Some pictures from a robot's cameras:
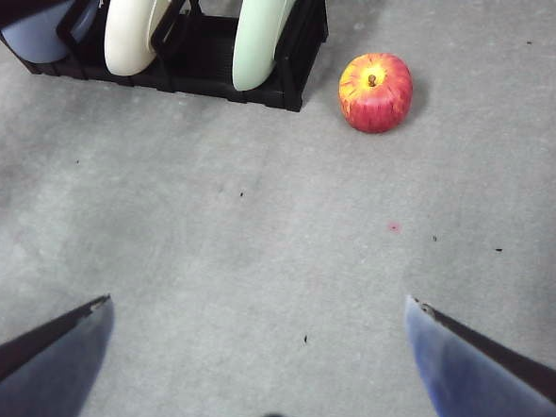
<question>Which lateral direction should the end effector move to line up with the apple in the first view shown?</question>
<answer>right</answer>
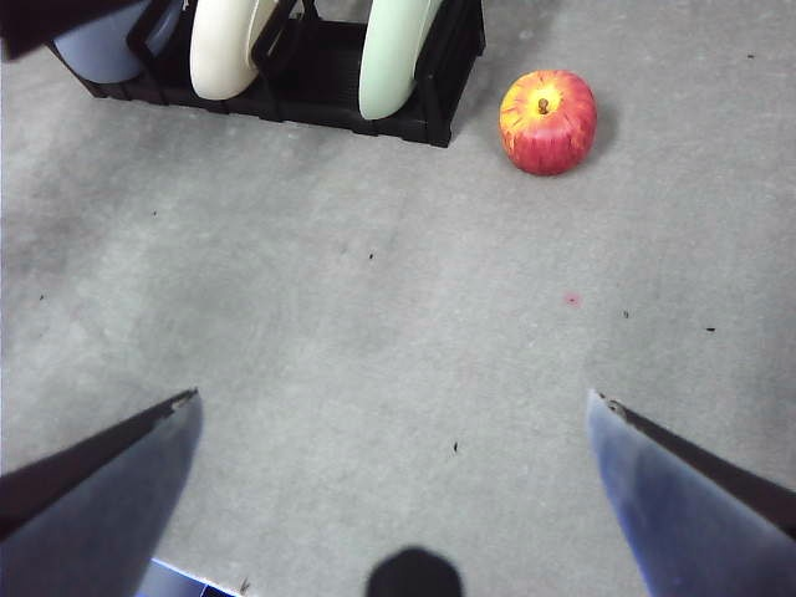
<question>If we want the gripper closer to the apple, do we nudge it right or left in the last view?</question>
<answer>right</answer>
